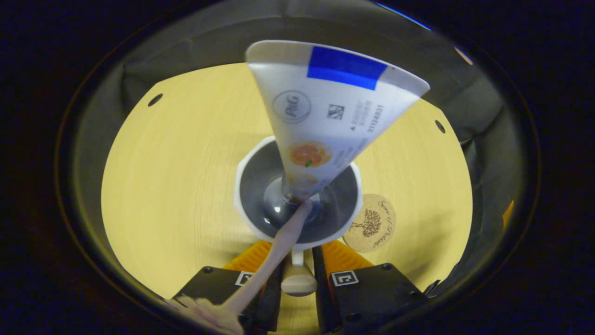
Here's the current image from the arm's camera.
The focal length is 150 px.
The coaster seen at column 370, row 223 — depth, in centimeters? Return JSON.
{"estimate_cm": 18.0}
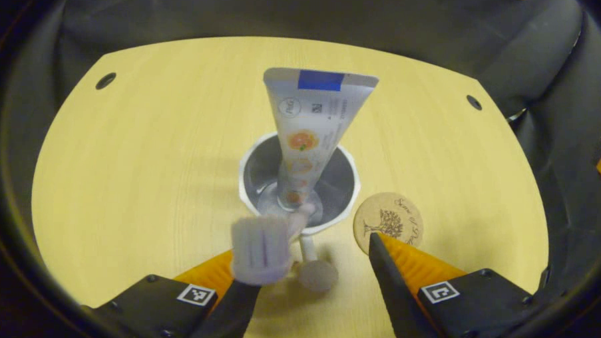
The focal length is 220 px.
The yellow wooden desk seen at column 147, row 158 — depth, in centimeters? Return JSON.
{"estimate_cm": 24.7}
